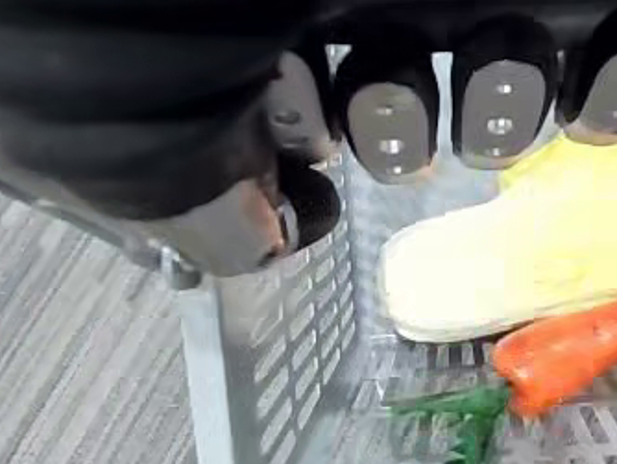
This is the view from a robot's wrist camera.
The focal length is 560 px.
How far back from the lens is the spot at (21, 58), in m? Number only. 0.059
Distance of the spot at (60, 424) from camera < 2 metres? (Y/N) Y
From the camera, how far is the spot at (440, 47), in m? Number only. 0.084
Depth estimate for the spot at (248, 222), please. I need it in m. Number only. 0.092
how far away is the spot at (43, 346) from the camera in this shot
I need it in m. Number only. 0.887
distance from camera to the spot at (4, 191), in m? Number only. 0.102
